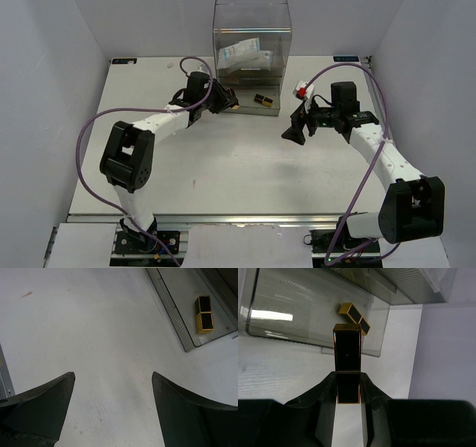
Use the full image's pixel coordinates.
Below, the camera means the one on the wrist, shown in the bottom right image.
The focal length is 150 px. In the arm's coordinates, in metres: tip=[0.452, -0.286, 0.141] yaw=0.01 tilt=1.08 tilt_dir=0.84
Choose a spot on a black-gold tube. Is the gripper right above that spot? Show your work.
Black-gold tube: pixel (346, 349)
Spot straight below the gripper: (291, 361)
Error right in the image ≈ -0.016 m (measured parallel to the ground, though from here the point appears right of the landing spot)
Error up in the image ≈ 0.028 m
Image right, in the arm's axes = (cos(yaw), sin(yaw)) = (cos(0.01), sin(0.01)) = (1.000, 0.010)
Image up, in the arm's axes = (-sin(yaw), cos(yaw)) = (-0.010, 1.000)
Move = error right × image right + error up × image up = -0.016 × (1.000, 0.010) + 0.028 × (-0.010, 1.000) = (-0.016, 0.028) m
New position = tip + move = (0.452, -0.286) + (-0.016, 0.028) = (0.436, -0.258) m
Length of the move = √((-0.016)² + 0.028²) = 0.032 m
Lined up (within 0.02 m)? 0.032 ≥ 0.02, so no
